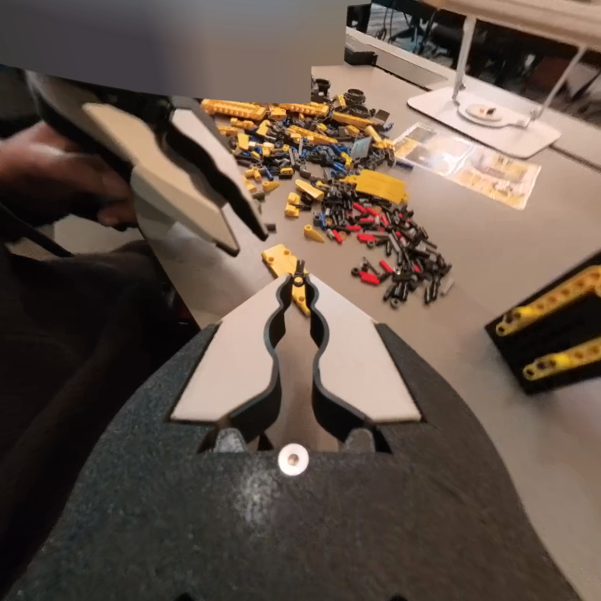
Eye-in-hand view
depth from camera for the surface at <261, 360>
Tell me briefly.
The surface at <261, 360> has a depth from the camera of 0.080 m.

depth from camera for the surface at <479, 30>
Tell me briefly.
The surface at <479, 30> has a depth from the camera of 1.486 m.

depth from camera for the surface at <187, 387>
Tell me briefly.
The surface at <187, 387> has a depth from the camera of 0.071 m.

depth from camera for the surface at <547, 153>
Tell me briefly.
The surface at <547, 153> has a depth from the camera of 0.393 m.

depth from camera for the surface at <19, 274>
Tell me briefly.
The surface at <19, 274> has a depth from the camera of 0.177 m.

